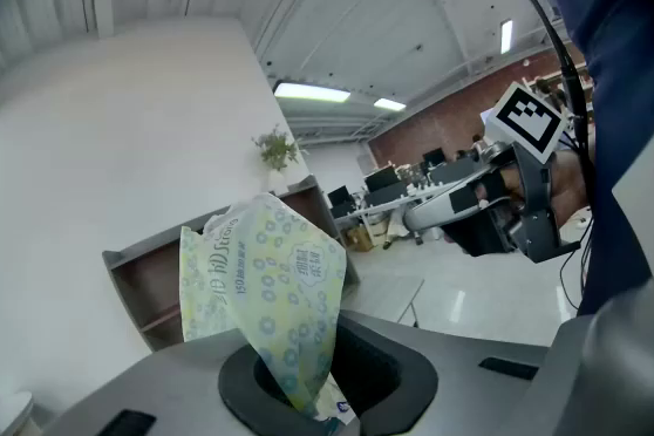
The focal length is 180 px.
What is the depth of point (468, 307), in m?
1.163
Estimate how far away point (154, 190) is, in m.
0.548
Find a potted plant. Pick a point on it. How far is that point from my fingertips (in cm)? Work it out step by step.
Where the fingertips would meet: at (328, 304), depth ≈ 11.0 cm
Potted plant: at (278, 150), depth ≈ 77.7 cm
Ahead = object depth - fingertip depth = 77.7 - 11.0 = 66.7 cm
Right of the fingertips ≈ -18.7 cm
Down from the fingertips ≈ -39.3 cm
Distance = √(ahead² + right² + down²) = √(66.7² + (-18.7)² + (-39.3)²) = 79.6 cm
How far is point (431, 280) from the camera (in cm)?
174.5
